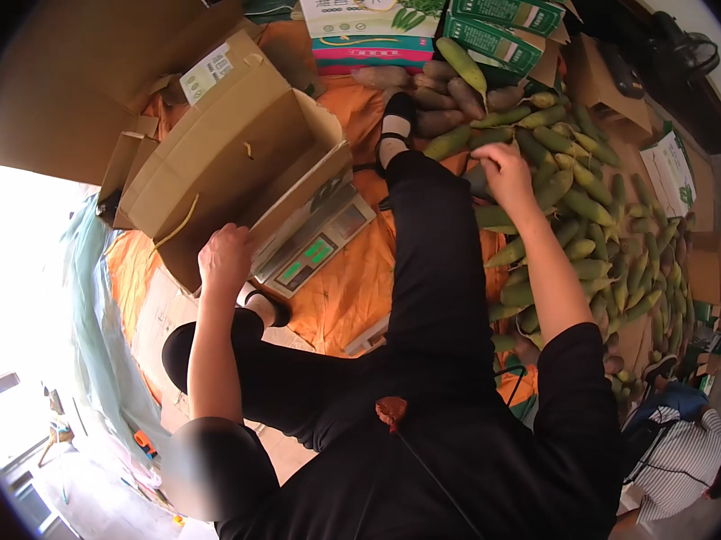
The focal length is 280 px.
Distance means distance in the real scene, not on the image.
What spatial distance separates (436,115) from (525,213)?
1.634 ft

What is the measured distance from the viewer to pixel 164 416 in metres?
0.841

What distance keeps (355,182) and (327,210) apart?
0.150 metres

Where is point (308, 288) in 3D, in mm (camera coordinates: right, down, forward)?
(-147, 52, 771)

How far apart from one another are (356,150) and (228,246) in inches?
20.78

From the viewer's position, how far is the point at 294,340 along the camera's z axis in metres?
0.784

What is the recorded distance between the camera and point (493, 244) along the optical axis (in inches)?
29.29

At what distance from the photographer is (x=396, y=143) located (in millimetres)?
606

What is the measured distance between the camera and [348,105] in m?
0.694

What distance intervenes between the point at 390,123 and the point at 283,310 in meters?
0.566

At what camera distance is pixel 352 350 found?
76.3 cm

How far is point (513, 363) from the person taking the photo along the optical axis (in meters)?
0.746

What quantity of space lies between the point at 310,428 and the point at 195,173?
1.526 feet

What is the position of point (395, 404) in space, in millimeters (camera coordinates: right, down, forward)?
(38, 154, 286)

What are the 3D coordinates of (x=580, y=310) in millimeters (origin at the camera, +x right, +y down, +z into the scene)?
(271, 51, 259)

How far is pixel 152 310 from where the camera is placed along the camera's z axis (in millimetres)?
795

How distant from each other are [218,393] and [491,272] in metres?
0.749

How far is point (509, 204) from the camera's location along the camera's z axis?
33.8 cm
